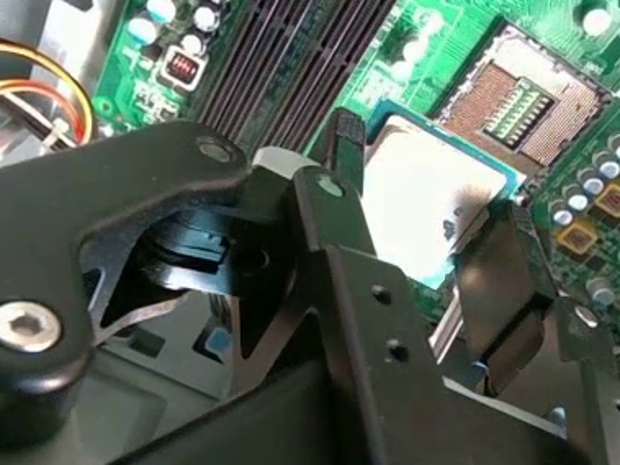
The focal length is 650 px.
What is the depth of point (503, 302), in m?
0.138
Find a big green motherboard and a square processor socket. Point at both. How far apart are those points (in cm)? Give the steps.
Big green motherboard: pixel (593, 56), depth ~ 19.2 cm
Square processor socket: pixel (521, 105), depth ~ 20.0 cm
Offset across the image ~ 2.3 cm
Depth offset = 20.0 - 19.2 = 0.8 cm
Straight-line distance = sqrt(offset across the image**2 + depth offset**2) = sqrt(2.3**2 + 0.8**2) = 2.4 cm
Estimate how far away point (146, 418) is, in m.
0.283
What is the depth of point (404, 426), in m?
0.071
